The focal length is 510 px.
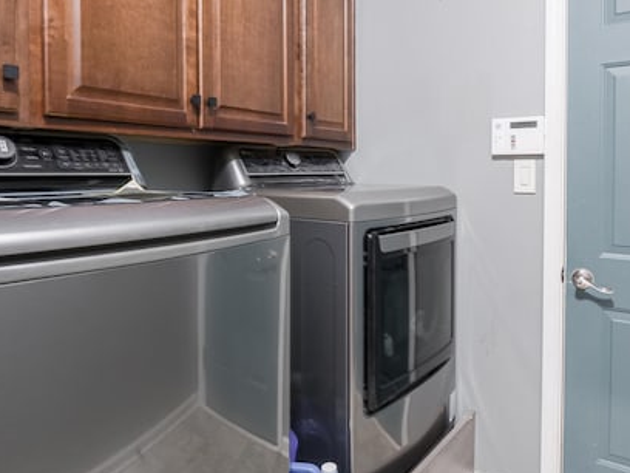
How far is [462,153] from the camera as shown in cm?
199

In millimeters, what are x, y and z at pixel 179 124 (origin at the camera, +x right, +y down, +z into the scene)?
(-407, -345, 1573)

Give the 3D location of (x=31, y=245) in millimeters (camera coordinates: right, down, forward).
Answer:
(-408, 8, 790)

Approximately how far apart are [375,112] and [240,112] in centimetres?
73

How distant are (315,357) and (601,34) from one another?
1.44 meters

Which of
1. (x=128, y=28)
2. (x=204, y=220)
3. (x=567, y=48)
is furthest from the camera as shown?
(x=567, y=48)

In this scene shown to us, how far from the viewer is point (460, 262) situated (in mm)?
2048

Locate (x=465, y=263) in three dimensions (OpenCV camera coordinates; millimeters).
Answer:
(613, 106, 2035)

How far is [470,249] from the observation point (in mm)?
2014

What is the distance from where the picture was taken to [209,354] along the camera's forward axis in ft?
3.47

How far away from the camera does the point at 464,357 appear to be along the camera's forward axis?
6.84 ft

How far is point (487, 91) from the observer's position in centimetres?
190

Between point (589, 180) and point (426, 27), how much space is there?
2.96 ft

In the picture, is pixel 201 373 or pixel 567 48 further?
pixel 567 48

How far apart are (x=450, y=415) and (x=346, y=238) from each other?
105 cm

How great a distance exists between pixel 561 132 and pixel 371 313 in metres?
0.95

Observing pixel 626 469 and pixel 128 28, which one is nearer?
pixel 128 28

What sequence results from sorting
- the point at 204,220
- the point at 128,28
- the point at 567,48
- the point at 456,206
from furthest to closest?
the point at 456,206
the point at 567,48
the point at 128,28
the point at 204,220

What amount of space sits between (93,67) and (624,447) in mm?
2045

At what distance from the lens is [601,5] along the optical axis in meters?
1.60

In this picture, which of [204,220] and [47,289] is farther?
[204,220]

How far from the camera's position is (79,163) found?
1468 millimetres

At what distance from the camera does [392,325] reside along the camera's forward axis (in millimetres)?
1666
